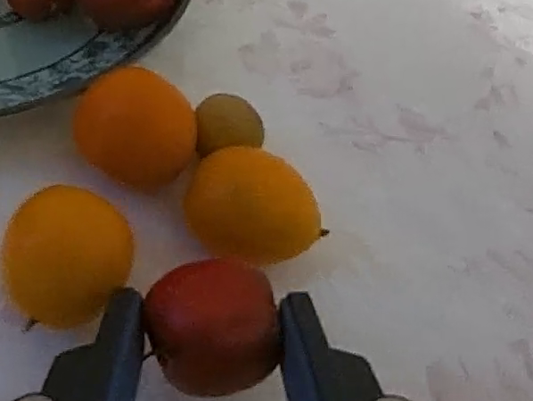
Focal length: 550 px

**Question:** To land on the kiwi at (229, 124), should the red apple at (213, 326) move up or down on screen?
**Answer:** up

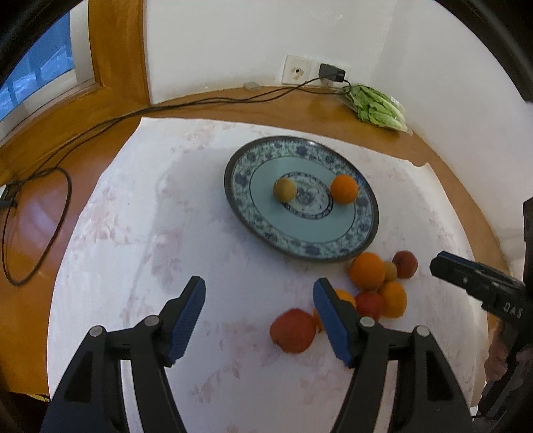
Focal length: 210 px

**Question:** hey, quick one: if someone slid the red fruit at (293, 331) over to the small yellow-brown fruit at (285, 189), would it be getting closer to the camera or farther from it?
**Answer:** farther

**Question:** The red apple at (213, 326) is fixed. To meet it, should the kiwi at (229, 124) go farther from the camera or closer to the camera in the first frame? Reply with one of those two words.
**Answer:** closer

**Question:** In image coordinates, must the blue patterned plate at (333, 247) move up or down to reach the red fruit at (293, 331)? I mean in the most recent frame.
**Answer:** down

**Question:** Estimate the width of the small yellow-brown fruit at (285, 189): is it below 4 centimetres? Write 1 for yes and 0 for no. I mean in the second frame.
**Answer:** 1

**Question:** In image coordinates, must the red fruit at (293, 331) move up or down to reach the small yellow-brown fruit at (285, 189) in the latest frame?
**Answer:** up

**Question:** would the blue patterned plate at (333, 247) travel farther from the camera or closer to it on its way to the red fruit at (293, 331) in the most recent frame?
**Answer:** closer

